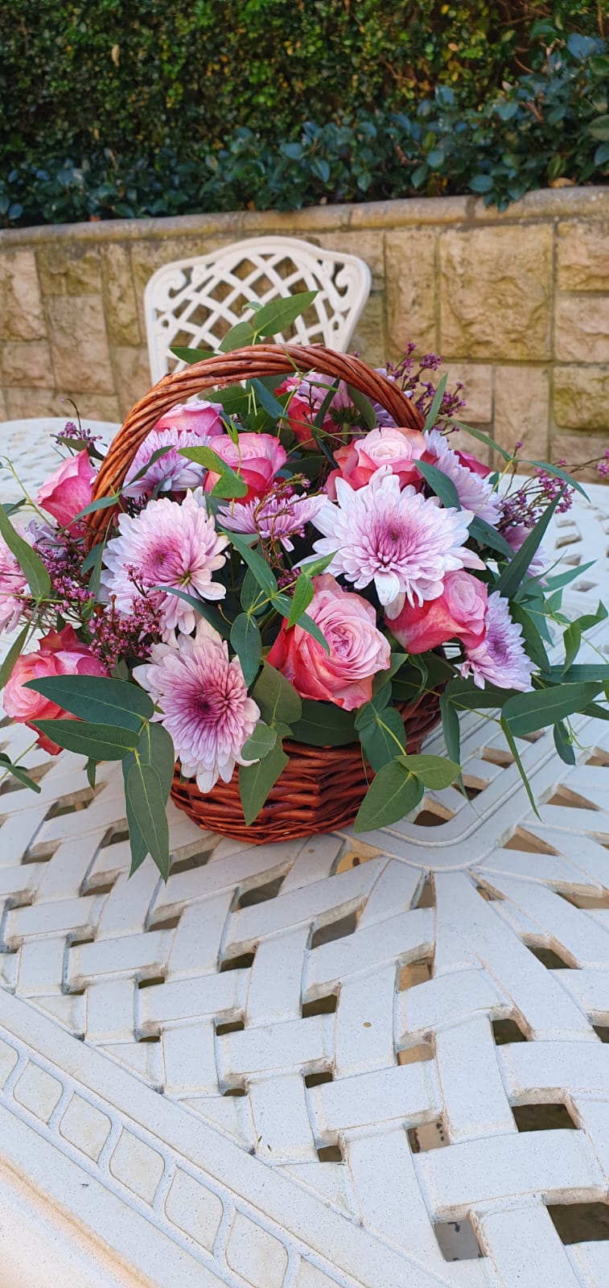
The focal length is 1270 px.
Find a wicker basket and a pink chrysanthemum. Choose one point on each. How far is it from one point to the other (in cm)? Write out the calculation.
Wicker basket: at (309, 769), depth: about 82.2 cm
Pink chrysanthemum: at (201, 703), depth: about 77.9 cm
Offset in the image plane: about 8.0 cm
Depth offset = 82.2 - 77.9 = 4.3 cm
Straight-line distance = sqrt(offset in the image plane^2 + depth offset^2) = sqrt(8.0^2 + 4.3^2) = 9.1 cm
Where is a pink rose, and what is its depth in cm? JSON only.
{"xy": [343, 646], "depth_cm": 75.8}
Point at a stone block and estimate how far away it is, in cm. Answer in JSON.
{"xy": [495, 293], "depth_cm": 255.3}
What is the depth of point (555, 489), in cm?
89.9
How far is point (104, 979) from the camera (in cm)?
79.1
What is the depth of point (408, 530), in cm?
77.1
